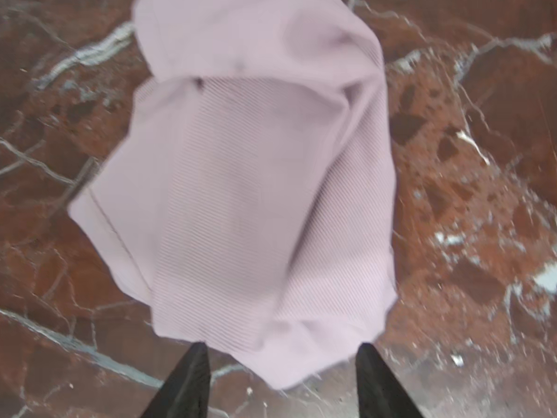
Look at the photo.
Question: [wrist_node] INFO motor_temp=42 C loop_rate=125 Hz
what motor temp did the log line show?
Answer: 42 C

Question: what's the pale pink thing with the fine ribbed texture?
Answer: It's a crumpled, loosely folded piece of cloth.

Question: need distance the cloth at (x=256, y=147) to point (x=158, y=306)
Give it in millimeters. Reply in plain English.
Answer: Just about 93 mm.

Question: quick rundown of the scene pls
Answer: A light pink ribbed cloth lies loosely folded on a reddish-brown marble-look surface with pale veins. Two dark gripper fingers show at the bottom edge, spread apart. Nothing else is on the visible part of the surface.

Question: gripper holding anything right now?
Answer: No, nothing between the fingers

